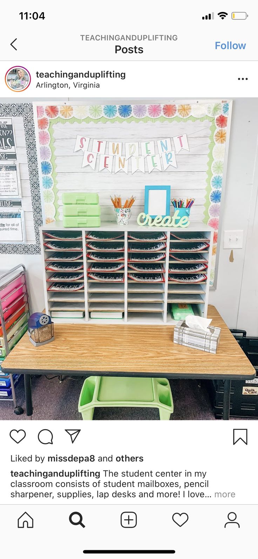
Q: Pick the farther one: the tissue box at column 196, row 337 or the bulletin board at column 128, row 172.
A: bulletin board
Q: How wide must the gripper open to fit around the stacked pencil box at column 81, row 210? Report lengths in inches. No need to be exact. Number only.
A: 8
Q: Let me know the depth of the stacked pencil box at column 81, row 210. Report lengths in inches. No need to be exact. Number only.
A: 86
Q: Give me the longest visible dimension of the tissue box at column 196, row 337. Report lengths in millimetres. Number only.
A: 238
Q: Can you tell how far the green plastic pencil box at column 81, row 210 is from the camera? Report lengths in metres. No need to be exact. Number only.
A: 2.18
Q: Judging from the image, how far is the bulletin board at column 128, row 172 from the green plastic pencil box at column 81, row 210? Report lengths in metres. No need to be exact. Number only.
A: 0.42
